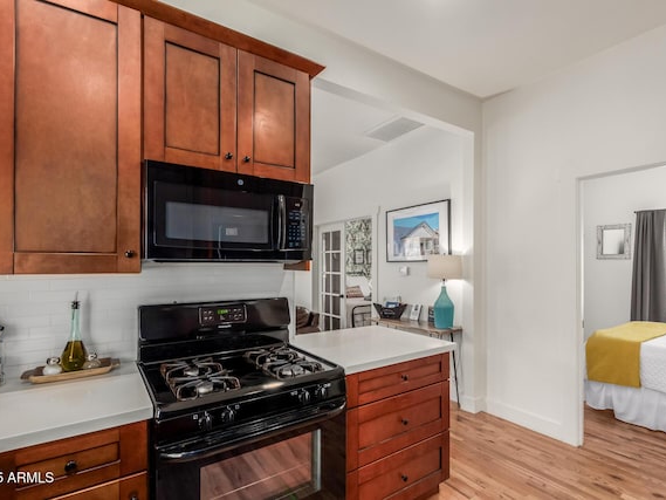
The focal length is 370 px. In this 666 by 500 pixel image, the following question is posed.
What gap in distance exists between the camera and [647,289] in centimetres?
457

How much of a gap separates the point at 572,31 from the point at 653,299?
392cm

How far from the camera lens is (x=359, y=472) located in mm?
1819

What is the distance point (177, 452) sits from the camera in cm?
129

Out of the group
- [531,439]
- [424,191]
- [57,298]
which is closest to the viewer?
[57,298]

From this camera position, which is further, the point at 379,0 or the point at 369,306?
the point at 369,306

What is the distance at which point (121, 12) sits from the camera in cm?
158

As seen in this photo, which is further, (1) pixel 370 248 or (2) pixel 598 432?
(1) pixel 370 248

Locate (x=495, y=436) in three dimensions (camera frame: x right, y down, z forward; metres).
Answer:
(1.31, 1.50, 2.92)

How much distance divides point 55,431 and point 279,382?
2.42 ft

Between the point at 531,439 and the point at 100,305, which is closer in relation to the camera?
the point at 100,305

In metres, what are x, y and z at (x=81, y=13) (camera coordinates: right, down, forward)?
(-1.00, -0.95, 1.51)

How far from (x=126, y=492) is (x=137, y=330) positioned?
75cm

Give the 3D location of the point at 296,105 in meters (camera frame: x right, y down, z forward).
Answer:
(-0.20, -0.79, 2.03)

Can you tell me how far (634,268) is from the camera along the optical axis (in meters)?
4.67

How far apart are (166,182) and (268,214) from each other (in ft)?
1.59

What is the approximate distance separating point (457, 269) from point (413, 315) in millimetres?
958

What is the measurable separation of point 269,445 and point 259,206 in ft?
3.53

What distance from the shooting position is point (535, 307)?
3.02 m

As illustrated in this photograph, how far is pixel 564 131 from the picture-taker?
9.36 feet

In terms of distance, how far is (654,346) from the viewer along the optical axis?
9.97ft

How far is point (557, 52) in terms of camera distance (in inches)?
102

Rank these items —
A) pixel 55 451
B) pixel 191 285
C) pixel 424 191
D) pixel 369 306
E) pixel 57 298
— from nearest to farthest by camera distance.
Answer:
pixel 55 451 < pixel 57 298 < pixel 191 285 < pixel 424 191 < pixel 369 306
